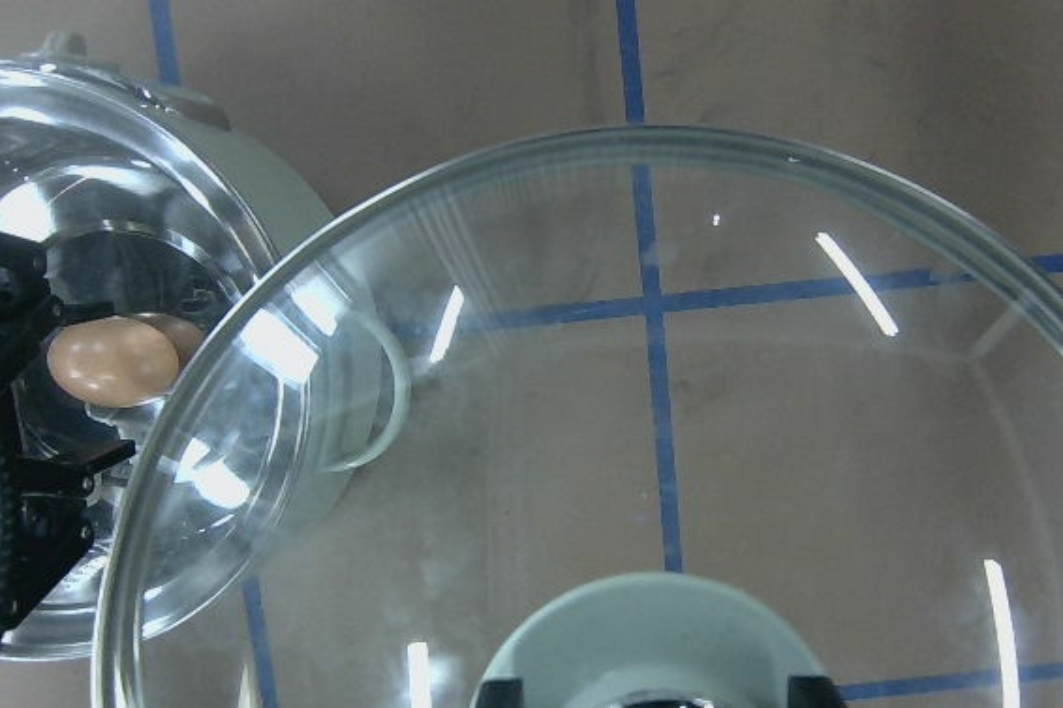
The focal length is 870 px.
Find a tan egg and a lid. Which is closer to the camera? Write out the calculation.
Tan egg: pixel (119, 363), depth ≈ 38.5 cm
Lid: pixel (737, 359), depth ≈ 47.5 cm
Depths: 38.5 < 47.5
Answer: tan egg
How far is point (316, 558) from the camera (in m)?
0.450
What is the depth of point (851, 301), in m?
0.469
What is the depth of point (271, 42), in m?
0.450
